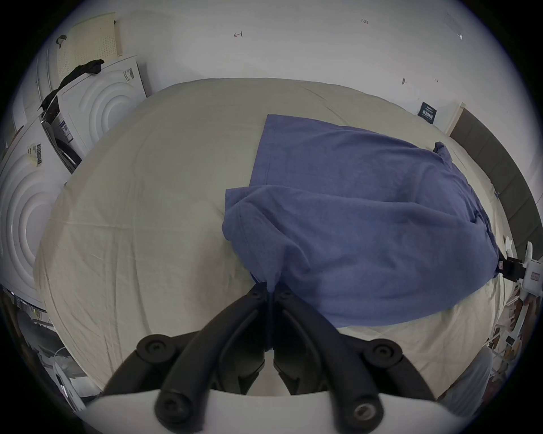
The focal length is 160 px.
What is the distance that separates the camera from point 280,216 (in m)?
0.157

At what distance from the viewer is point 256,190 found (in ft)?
0.562

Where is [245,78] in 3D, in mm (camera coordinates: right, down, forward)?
(-125, -672, 573)

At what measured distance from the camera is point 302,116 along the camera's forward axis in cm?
29.5

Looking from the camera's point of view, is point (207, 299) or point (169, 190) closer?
point (207, 299)

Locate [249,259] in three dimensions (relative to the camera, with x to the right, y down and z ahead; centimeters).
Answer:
(-1.9, 3.5, 13.1)

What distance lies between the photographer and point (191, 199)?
17.4 centimetres

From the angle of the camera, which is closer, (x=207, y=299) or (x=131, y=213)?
(x=207, y=299)

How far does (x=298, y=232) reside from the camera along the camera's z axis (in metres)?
0.149

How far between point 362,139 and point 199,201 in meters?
0.288

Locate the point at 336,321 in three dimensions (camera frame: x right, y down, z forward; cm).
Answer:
(5.6, 9.1, 11.3)

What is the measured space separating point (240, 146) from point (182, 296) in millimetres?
213

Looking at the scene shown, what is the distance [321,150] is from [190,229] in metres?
0.213

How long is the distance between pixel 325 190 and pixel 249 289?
5.38 inches

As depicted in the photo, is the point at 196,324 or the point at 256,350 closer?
the point at 256,350

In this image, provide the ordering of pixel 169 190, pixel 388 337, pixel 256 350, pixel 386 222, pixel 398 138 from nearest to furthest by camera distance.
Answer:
pixel 256 350, pixel 388 337, pixel 386 222, pixel 169 190, pixel 398 138

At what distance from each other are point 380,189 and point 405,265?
0.107 metres

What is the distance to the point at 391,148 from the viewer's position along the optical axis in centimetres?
23.8

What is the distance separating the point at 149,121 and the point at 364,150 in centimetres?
53.8

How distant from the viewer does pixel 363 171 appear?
20.4cm

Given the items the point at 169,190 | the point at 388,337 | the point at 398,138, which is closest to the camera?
the point at 388,337

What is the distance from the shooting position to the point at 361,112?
359mm

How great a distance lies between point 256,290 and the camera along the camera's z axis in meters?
0.097
